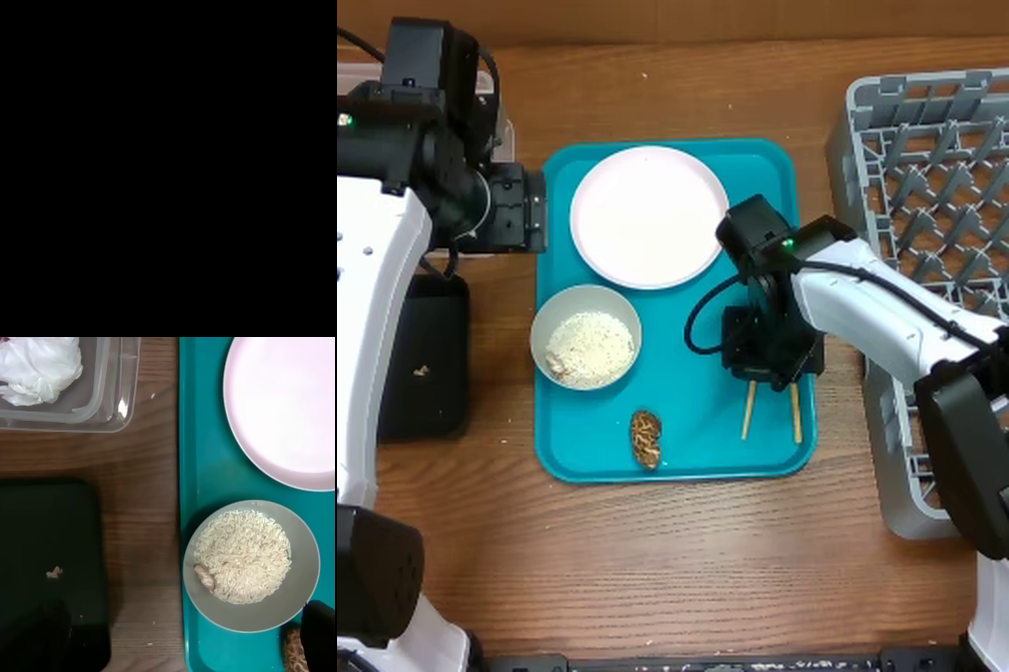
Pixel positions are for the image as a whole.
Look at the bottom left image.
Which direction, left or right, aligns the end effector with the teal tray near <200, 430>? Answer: Right
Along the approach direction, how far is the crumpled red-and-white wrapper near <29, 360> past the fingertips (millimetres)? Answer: About 189 mm
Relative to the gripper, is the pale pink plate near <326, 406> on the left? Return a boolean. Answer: False
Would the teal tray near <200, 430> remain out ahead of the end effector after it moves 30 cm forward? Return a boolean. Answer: False
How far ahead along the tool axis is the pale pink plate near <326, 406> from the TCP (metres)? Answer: About 0.231 m
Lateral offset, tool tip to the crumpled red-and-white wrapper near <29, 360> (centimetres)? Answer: 12.3 cm left
